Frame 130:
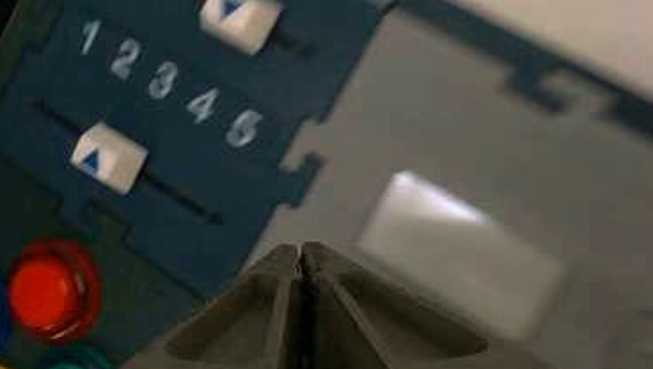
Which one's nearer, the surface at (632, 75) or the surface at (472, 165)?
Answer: surface at (472, 165)
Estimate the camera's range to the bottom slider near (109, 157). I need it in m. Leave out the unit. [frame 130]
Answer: 0.213
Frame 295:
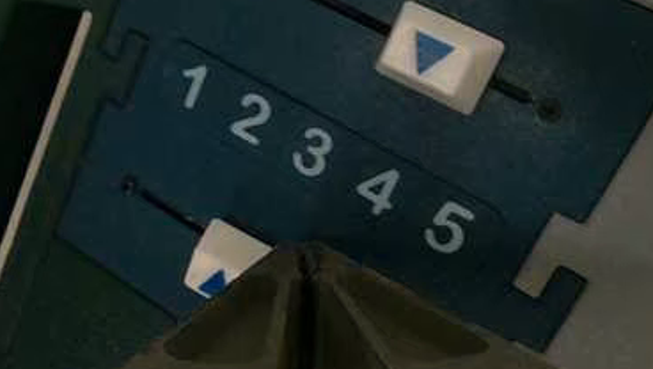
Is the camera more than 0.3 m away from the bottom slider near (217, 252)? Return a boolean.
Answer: false
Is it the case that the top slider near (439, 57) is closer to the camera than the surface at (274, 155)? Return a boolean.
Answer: true
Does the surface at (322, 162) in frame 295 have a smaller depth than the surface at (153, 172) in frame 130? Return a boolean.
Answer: true
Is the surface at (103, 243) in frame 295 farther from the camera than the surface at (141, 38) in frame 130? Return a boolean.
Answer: false
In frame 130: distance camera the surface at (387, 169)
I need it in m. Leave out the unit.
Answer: 0.211
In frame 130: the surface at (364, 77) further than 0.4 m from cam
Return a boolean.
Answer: false
